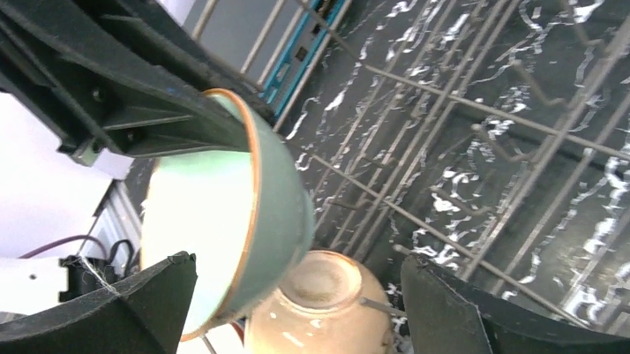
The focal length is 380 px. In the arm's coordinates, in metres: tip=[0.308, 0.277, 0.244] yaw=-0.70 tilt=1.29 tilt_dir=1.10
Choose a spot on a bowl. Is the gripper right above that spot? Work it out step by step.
Bowl: pixel (318, 337)
Going straight down, the gripper lands at: (469, 306)
Error right in the image ≈ -0.057 m
Error up in the image ≈ -0.026 m
Image right, in the arm's axes = (cos(yaw), sin(yaw)) = (cos(-0.70), sin(-0.70)) = (0.765, -0.644)
Image up, in the arm's axes = (-sin(yaw), cos(yaw)) = (0.644, 0.765)
Move = error right × image right + error up × image up = -0.057 × (0.765, -0.644) + (-0.026) × (0.644, 0.765) = (-0.060, 0.017) m
Goal = tip + move = (0.308, 0.277) + (-0.060, 0.017) = (0.248, 0.294) m
Length of the move = √((-0.060)² + 0.017²) = 0.062 m
Lined up (within 0.02 m)? 0.062 ≥ 0.02, so no
